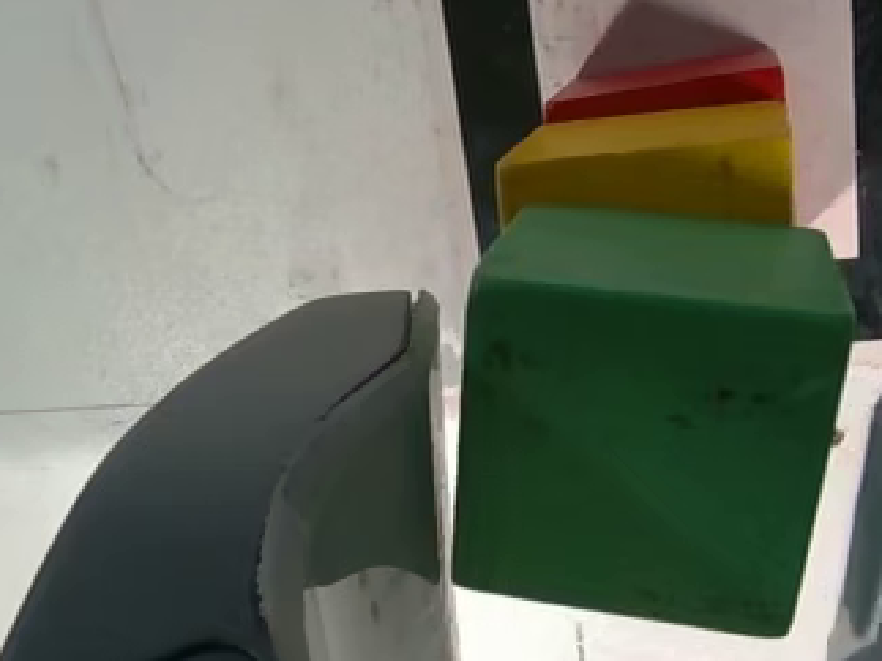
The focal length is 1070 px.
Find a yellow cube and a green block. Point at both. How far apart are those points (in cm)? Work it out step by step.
Yellow cube: at (692, 159), depth: about 14.3 cm
Green block: at (656, 361), depth: about 10.6 cm
Gap in the image plane: about 3.1 cm
Depth gap = 14.3 - 10.6 = 3.7 cm
Total distance = sqrt(gap in the image plane^2 + depth gap^2) = sqrt(3.1^2 + 3.7^2) = 4.8 cm
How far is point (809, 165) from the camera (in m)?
0.214
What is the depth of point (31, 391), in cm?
28.5
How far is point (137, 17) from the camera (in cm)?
23.9
